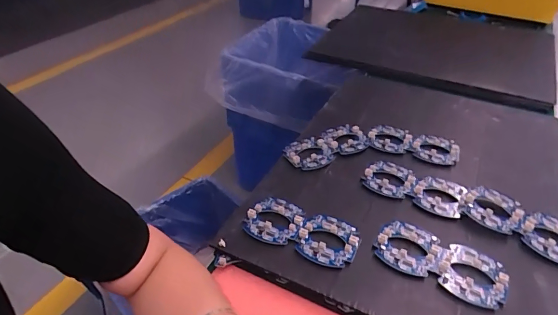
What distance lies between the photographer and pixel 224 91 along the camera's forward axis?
4.046 feet

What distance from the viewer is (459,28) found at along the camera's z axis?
1026 mm

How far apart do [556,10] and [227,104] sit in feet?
3.196

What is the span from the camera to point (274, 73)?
1.132 metres

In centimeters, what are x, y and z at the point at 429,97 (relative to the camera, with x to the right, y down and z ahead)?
(28.1, -11.1, 71.1)

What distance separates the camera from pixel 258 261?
15.82 inches

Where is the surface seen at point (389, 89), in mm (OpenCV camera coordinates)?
(217, -132, 746)

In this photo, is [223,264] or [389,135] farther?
[389,135]

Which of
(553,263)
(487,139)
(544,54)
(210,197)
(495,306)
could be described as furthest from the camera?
(210,197)

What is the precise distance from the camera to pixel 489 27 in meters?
1.012

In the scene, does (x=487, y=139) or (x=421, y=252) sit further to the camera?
(x=487, y=139)

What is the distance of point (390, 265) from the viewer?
39.4 centimetres

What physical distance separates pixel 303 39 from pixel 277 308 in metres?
1.265

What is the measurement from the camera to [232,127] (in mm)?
1500

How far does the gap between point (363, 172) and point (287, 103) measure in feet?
2.178

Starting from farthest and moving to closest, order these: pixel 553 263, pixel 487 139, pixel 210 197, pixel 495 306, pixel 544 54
pixel 210 197
pixel 544 54
pixel 487 139
pixel 553 263
pixel 495 306

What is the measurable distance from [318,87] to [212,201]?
18.37 inches

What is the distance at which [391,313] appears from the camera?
35.7cm

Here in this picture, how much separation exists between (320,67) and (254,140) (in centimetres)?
35.7

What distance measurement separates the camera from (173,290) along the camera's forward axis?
0.355 m

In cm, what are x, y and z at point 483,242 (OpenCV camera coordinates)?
(22.9, 9.5, 42.8)

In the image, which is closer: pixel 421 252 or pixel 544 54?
pixel 421 252

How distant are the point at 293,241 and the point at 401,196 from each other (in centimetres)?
15.5
